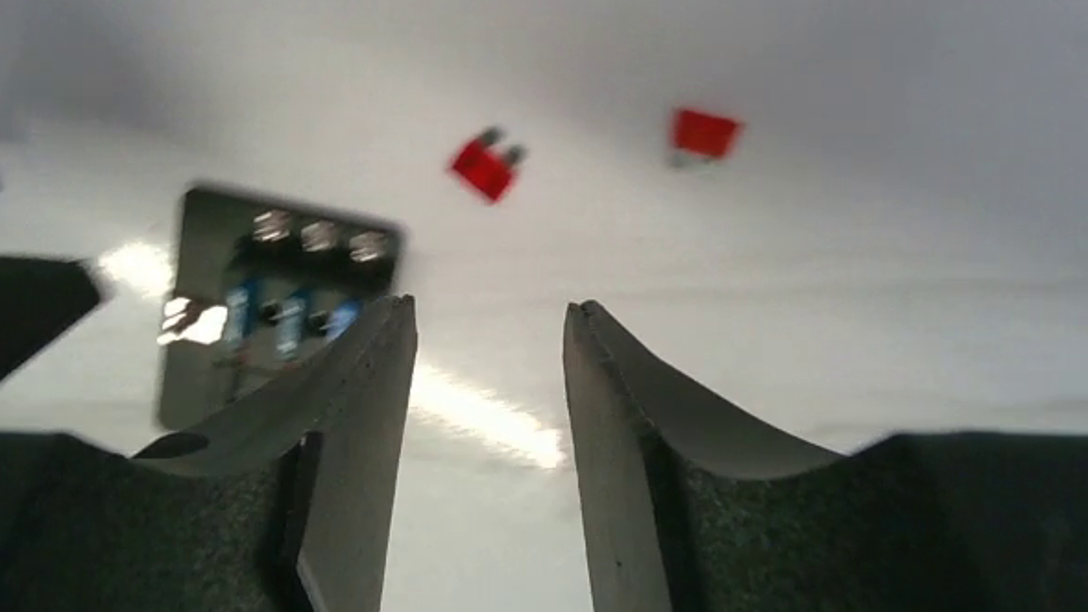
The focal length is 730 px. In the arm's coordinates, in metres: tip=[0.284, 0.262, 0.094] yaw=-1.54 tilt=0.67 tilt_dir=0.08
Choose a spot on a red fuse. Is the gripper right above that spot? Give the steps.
Red fuse: at (486, 167)
Spot straight below the gripper: (495, 229)
Offset right in the image ~ -0.002 m
Offset up in the image ~ 0.020 m
Image right, in the arm's axes = (cos(yaw), sin(yaw)) = (cos(-1.54), sin(-1.54)) = (0.031, -1.000)
Image up, in the arm's axes = (-sin(yaw), cos(yaw)) = (1.000, 0.031)
Move = offset right * image right + offset up * image up = -0.002 * (0.031, -1.000) + 0.020 * (1.000, 0.031) = (0.020, 0.003) m
New position = tip + move = (0.284, 0.262) + (0.020, 0.003) = (0.304, 0.265) m
Length of the move = sqrt(0.020**2 + 0.003**2) = 0.02022 m
Lined up (within 0.02 m)? 0.02022 >= 0.02, so no
